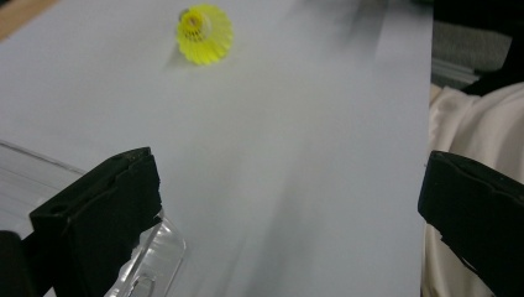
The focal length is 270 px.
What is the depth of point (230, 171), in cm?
24.6
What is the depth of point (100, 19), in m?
0.344
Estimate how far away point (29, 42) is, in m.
0.316
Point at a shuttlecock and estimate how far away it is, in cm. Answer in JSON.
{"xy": [204, 30], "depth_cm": 29.8}
